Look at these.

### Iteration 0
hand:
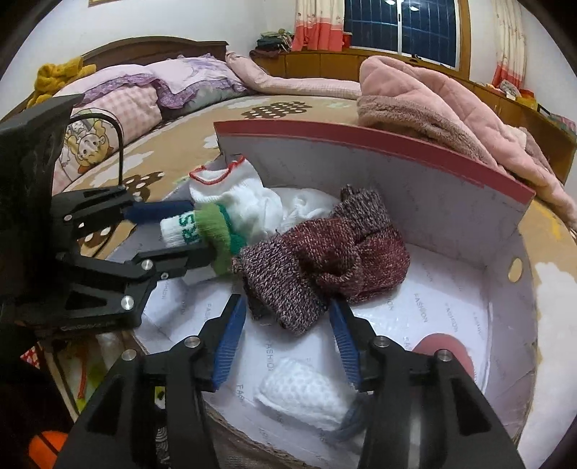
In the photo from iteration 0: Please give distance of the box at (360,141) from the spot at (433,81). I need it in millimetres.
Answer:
Straight-line distance, the box at (360,141) to the spot at (433,81): 409 mm.

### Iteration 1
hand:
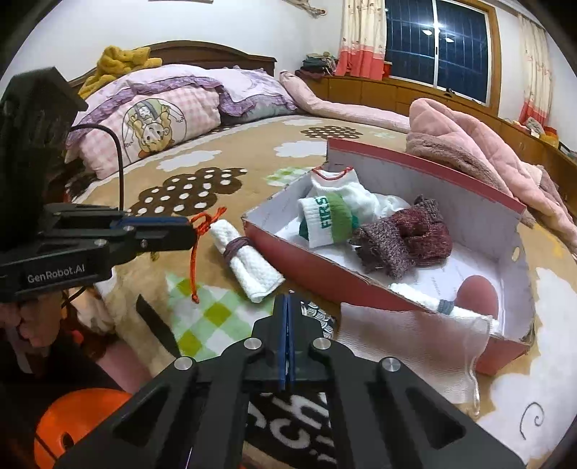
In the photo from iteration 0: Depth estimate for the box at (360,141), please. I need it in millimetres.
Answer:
Relative to the camera, the box at (360,141) sits at a depth of 139 mm.
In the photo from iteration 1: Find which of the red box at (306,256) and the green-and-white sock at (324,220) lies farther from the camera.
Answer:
Of the red box at (306,256) and the green-and-white sock at (324,220), the one farther from the camera is the green-and-white sock.

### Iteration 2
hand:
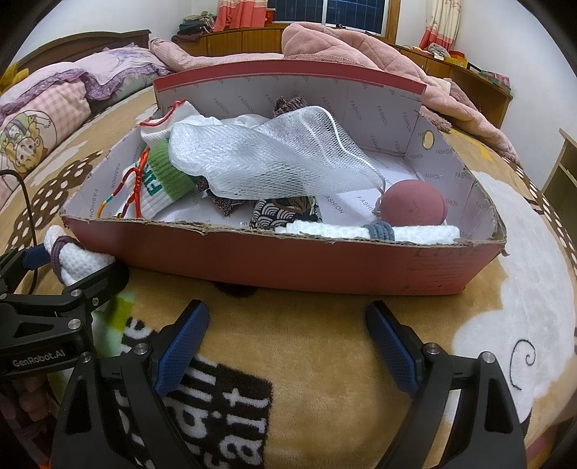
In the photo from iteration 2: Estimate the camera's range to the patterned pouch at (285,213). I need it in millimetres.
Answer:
The patterned pouch at (285,213) sits 113 mm from the camera.
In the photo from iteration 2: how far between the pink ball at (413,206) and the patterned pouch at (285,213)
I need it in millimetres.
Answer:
The vector from the pink ball at (413,206) to the patterned pouch at (285,213) has a length of 75 mm.
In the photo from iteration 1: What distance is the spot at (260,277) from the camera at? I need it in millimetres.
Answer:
Measured from the camera, the spot at (260,277) is 186 mm away.
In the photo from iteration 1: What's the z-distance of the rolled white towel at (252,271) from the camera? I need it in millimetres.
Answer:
The rolled white towel at (252,271) sits 191 mm from the camera.
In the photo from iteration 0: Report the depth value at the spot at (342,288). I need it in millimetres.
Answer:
From the lens, the spot at (342,288) is about 112 mm away.
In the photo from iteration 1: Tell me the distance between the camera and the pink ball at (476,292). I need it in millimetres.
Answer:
The pink ball at (476,292) is at a depth of 137 mm.
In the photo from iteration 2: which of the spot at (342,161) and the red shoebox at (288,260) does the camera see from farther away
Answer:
Of the spot at (342,161) and the red shoebox at (288,260), the one with the larger depth is the spot at (342,161).
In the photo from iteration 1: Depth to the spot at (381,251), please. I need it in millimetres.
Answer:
The spot at (381,251) is at a depth of 186 mm.
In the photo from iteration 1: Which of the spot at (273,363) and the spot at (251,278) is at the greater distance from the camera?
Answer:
When the spot at (273,363) and the spot at (251,278) are compared by camera distance, the farther is the spot at (251,278).
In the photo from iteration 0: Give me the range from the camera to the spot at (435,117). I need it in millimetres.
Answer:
The distance between the lens and the spot at (435,117) is 255 mm.
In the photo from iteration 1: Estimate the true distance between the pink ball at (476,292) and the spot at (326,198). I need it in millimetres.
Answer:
The direct distance between the pink ball at (476,292) and the spot at (326,198) works out to 171 mm.
